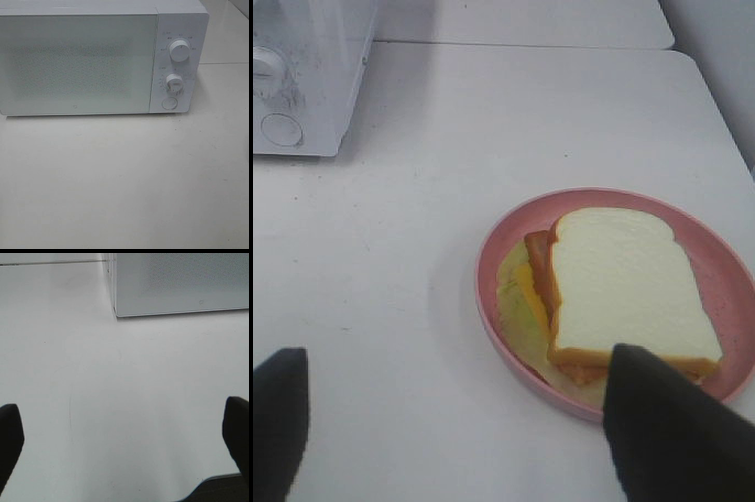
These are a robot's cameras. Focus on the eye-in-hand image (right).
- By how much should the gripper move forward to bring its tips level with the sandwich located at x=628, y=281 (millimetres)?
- It's 247 mm.
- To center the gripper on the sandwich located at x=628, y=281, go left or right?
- That's right.
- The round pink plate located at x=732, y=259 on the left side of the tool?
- No
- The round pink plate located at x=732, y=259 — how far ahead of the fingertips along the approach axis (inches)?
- 11.2 in ahead.
